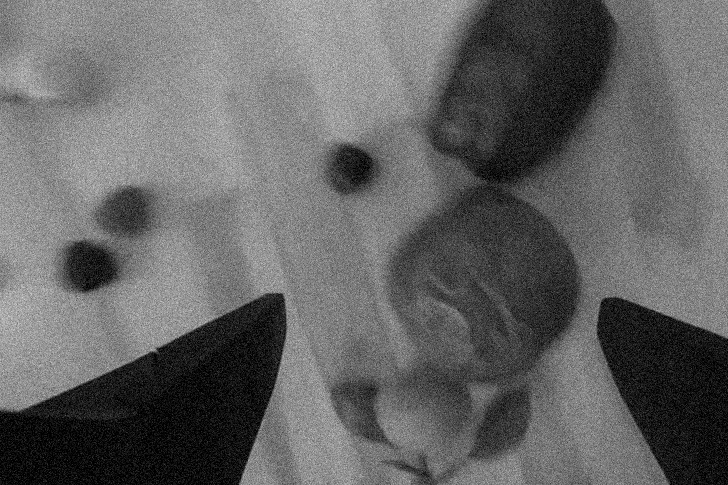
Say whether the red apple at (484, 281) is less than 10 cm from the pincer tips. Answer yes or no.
Yes
